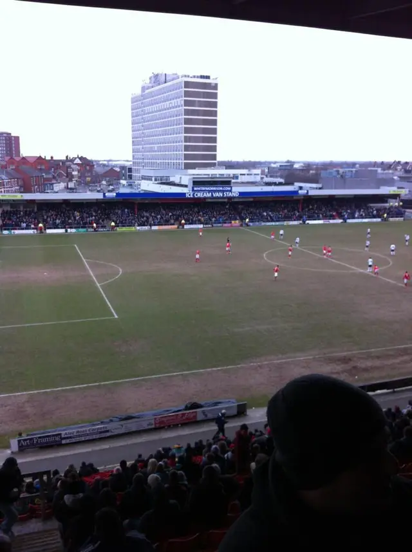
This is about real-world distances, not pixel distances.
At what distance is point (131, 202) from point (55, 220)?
10.8 m

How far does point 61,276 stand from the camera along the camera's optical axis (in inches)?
1372

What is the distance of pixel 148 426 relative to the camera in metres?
14.6

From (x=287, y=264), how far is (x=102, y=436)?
28.0m

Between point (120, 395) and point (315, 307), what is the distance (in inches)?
557

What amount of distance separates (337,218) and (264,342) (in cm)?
5019

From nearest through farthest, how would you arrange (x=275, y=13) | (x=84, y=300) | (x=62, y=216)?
(x=275, y=13) → (x=84, y=300) → (x=62, y=216)

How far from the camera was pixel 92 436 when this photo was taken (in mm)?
14062

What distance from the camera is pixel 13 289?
30.9 metres

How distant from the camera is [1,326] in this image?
23.9 meters

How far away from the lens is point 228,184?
71.4 metres

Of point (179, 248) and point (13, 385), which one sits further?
point (179, 248)

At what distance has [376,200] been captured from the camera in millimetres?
75125

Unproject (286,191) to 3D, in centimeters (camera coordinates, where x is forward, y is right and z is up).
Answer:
(6731, 1122, 1185)

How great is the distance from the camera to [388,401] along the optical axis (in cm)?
1523

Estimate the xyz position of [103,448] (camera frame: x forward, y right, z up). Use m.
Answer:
(13.51, -2.87, -4.86)

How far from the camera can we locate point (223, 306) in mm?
27344

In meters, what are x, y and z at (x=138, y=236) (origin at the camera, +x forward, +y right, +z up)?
(54.12, -7.57, 4.46)

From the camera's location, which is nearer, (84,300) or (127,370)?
(127,370)

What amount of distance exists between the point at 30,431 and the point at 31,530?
7186mm

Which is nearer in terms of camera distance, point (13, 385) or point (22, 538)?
point (22, 538)

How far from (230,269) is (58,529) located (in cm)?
3044

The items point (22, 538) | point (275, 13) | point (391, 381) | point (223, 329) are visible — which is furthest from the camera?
point (223, 329)
